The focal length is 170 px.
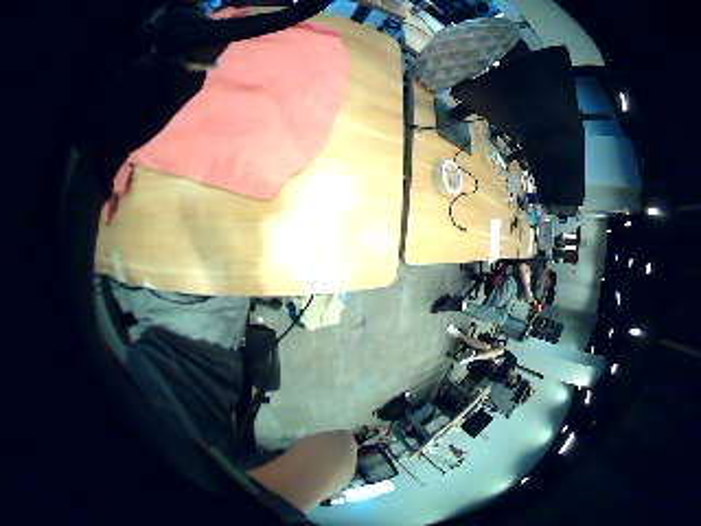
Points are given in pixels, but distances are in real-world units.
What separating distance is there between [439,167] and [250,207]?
496 mm

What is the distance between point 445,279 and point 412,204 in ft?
5.215

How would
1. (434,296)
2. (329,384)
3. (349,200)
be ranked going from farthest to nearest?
1. (434,296)
2. (329,384)
3. (349,200)

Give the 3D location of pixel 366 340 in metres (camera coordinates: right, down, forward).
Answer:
(0.109, 0.854, 1.292)

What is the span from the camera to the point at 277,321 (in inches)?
40.00

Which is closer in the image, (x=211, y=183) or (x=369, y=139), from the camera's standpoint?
(x=211, y=183)

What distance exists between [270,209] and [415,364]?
6.980ft

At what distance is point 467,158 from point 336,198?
0.596 meters

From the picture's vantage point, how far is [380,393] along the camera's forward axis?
1388mm

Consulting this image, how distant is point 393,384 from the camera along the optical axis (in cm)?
145.4

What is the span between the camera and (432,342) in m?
1.655

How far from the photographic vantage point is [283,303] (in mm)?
991

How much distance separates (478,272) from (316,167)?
2393 millimetres

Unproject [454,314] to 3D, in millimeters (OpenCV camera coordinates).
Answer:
(1253, 934, 1802)

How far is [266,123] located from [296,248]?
229 millimetres

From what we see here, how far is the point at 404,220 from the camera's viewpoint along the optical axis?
449mm

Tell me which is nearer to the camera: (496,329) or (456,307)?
(456,307)

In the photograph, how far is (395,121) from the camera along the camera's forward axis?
1.124 ft

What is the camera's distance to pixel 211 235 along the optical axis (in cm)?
22.3

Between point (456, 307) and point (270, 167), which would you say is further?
point (456, 307)

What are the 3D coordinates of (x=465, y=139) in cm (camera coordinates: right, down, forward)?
(43.9, -39.7, 52.3)

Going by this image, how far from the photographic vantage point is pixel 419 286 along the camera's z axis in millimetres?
1508

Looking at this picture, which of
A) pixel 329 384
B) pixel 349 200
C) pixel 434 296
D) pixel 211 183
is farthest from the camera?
pixel 434 296
